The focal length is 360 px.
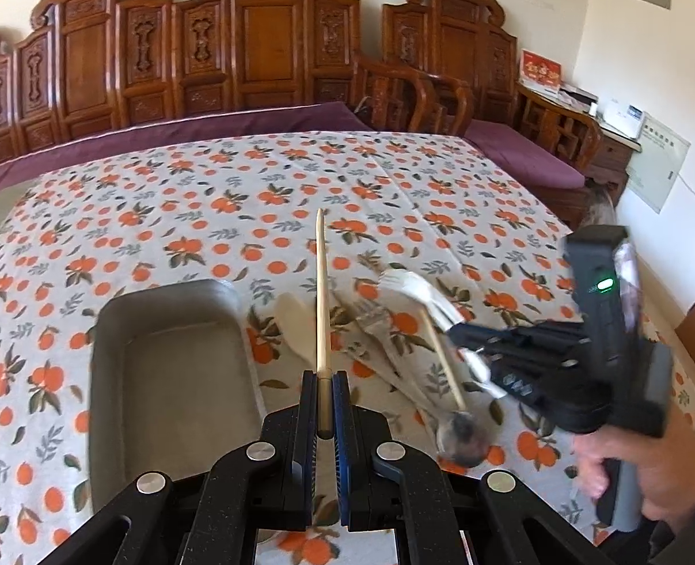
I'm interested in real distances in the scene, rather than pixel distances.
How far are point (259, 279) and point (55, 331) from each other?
0.234 metres

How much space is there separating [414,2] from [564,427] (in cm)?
157.0

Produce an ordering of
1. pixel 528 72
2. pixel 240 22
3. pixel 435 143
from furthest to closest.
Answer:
1. pixel 528 72
2. pixel 240 22
3. pixel 435 143

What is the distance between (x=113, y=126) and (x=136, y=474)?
1.310 meters

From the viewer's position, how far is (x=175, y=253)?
0.377 metres

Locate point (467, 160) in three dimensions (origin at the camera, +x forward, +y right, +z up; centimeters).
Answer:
(69.2, 25.6, 25.8)

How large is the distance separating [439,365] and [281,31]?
1.287 m

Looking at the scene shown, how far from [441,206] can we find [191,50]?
1.106 meters

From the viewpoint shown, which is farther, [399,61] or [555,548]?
[399,61]

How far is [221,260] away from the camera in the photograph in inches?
14.88

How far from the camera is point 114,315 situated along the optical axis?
25.0 cm

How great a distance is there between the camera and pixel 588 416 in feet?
0.477

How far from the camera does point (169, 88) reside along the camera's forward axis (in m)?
1.029

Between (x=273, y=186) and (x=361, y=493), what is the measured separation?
19.36 inches

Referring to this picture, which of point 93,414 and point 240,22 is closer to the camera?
point 93,414

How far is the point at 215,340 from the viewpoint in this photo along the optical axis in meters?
0.295

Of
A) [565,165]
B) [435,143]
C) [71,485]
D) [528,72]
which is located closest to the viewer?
[71,485]

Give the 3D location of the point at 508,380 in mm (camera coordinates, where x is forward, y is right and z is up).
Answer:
(197, 101, -59)

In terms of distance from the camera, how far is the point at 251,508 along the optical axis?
0.061 m

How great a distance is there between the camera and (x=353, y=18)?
3.587 feet

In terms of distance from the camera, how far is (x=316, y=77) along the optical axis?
118.1cm

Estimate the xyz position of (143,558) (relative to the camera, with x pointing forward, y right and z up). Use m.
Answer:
(0.041, -0.036, -0.049)

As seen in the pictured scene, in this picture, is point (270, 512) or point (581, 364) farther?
point (581, 364)
